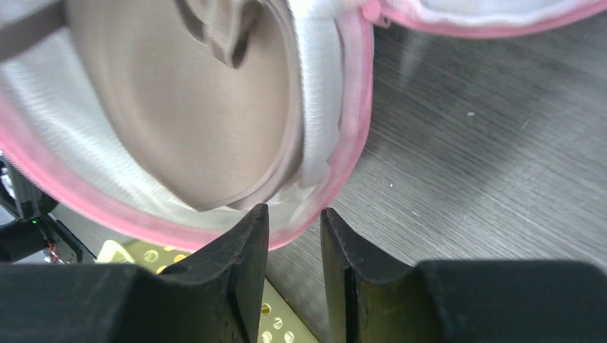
Question: Find the depth of the spot at (x=323, y=73). Use centimetres. Roughly is fine.
Answer: 11

Question: The spot at (x=146, y=202) or the spot at (x=526, y=113): which one is nearer the camera?
Answer: spot at (x=526, y=113)

Question: The spot at (x=423, y=193) is how far from the camera? Use centimetres. Roughly is fine.
Answer: 18

Question: What's the distance from my viewpoint to the spot at (x=58, y=98)? Use centimetres. Roughly is fine.
Answer: 16

Question: depth of the spot at (x=497, y=201)
Use centimetres. Roughly is fine.
Answer: 16

Question: What's the length of the vector from the spot at (x=497, y=201) to the spot at (x=423, y=193)? Use centimetres. Roughly is fine.
Answer: 4

Question: Any idea how far the spot at (x=323, y=73) is from the spot at (x=482, y=222)? Use centimetres. Roughly is fine.
Answer: 12

Question: If I'm looking through this camera, how far away is the spot at (x=482, y=222)? Use centimetres. Roughly is fine.
Answer: 17

